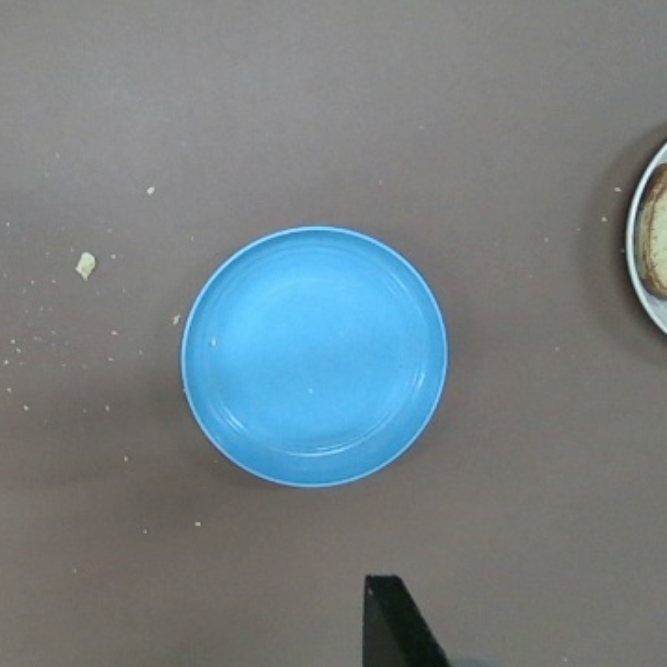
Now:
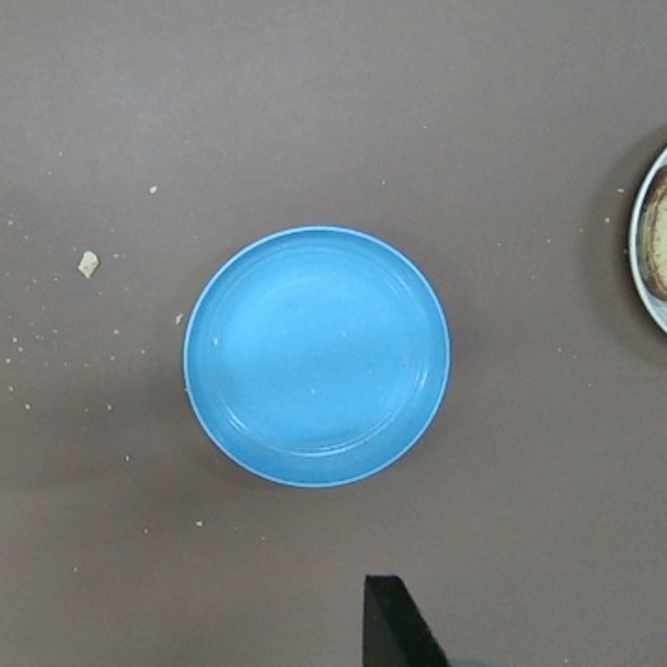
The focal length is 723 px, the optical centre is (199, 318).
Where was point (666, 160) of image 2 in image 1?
[662, 159]
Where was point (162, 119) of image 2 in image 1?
[159, 120]
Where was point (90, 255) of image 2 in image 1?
[87, 256]
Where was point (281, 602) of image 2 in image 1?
[280, 603]
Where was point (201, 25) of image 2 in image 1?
[197, 26]
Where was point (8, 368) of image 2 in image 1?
[6, 370]
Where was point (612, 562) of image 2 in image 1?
[611, 560]
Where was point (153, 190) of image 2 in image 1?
[150, 191]
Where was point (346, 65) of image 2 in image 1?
[342, 66]
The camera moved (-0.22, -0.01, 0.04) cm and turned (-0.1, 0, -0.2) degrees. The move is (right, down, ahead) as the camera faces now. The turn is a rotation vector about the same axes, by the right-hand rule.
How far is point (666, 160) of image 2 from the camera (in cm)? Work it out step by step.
Match in image 1: (662, 159)
Lens distortion: small
Without the rotation = (662, 159) rotated by (0.1, 0, 0.2) degrees = (663, 159)
Disparity in x = 663 - 666 = -3 px, too small to triangulate
Depth ~ 51.9 cm
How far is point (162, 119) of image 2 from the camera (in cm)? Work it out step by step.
Match in image 1: (159, 120)
Lens distortion: small
Without the rotation = (159, 120) rotated by (0.1, 0, 0.2) degrees = (160, 119)
Disparity in x = 160 - 162 = -2 px, too small to triangulate
Depth ~ 53.5 cm
